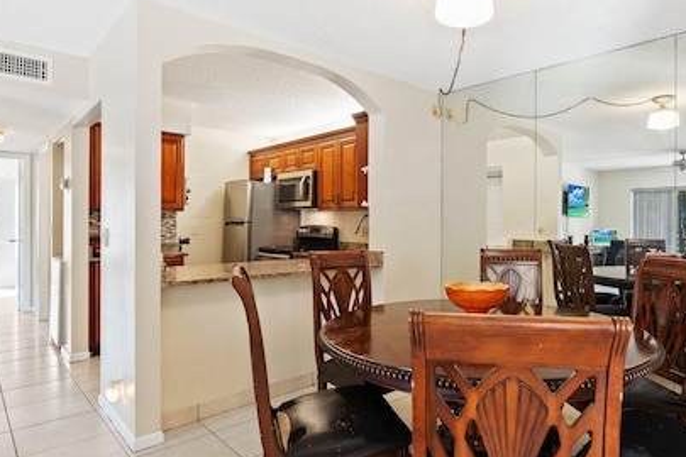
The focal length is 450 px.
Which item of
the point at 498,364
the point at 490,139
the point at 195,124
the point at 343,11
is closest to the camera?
the point at 498,364

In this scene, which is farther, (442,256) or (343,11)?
(442,256)

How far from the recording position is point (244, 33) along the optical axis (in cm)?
277

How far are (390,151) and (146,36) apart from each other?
1.82 metres

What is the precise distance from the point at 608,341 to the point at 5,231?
10.3 meters

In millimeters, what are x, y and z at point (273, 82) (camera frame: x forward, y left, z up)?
(3934, 565, 1254)

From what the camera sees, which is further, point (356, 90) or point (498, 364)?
point (356, 90)

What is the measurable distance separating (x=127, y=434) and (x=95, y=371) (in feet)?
4.63

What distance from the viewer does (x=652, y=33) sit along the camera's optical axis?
250cm

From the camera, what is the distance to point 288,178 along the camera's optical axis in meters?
5.40

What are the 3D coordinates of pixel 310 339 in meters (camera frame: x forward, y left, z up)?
(3.34, 0.21, -0.81)

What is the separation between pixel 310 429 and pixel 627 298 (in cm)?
282

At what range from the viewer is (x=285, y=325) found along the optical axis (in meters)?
3.19

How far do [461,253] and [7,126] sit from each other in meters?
4.27

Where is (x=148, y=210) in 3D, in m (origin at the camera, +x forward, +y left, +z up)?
(2.46, 0.98, 0.09)

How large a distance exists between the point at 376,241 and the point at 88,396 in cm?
223

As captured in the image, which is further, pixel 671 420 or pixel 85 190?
pixel 85 190

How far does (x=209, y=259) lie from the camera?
6.07 meters

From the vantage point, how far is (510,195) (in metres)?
3.76

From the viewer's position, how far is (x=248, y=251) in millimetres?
5387

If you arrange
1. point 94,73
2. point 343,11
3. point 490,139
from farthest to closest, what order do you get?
point 490,139 > point 94,73 > point 343,11

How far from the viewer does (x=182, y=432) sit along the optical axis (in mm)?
2654

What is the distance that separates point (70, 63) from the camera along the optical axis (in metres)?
3.27
